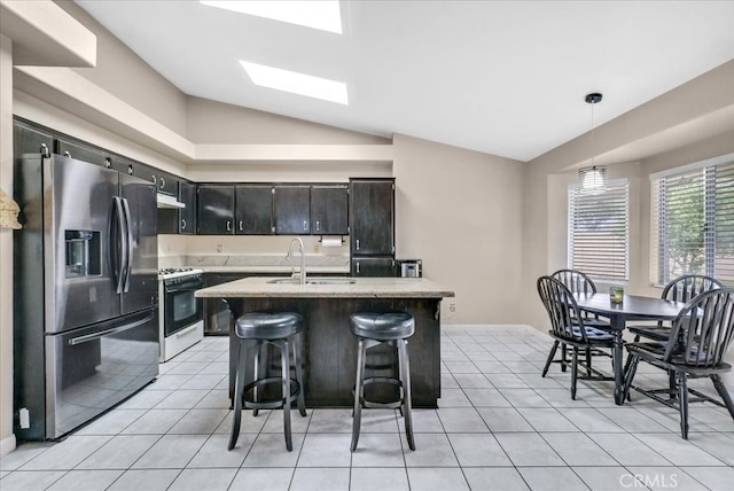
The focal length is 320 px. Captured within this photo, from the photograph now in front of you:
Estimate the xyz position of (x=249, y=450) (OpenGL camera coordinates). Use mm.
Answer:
(-739, -1287, -2041)

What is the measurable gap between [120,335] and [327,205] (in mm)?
2925

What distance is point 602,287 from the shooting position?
4047 mm

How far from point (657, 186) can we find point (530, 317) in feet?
7.10

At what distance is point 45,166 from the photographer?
2070 mm

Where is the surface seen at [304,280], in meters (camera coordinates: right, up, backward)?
(-0.51, -0.29, -2.66)

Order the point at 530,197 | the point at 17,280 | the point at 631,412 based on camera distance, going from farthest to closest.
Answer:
1. the point at 530,197
2. the point at 631,412
3. the point at 17,280

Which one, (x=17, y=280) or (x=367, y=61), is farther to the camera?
(x=367, y=61)

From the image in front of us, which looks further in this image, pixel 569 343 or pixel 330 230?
pixel 330 230

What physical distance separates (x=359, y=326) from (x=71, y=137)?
317 centimetres

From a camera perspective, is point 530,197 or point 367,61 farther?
point 530,197

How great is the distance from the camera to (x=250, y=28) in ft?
9.32

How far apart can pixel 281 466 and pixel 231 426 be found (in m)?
0.65

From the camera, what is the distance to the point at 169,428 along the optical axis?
2.28 metres

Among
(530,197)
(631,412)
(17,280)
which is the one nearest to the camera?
(17,280)

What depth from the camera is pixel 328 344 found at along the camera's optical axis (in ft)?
8.32

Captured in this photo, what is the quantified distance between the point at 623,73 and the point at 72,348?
4406 mm

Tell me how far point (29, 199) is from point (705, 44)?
4.43 metres

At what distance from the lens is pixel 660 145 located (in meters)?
3.14

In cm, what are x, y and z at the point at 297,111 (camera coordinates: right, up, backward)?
(-98, 189, -460)

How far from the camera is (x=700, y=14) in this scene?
6.10 ft

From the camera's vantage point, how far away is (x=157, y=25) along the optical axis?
10.2 ft

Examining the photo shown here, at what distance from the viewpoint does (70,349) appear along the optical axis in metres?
2.16
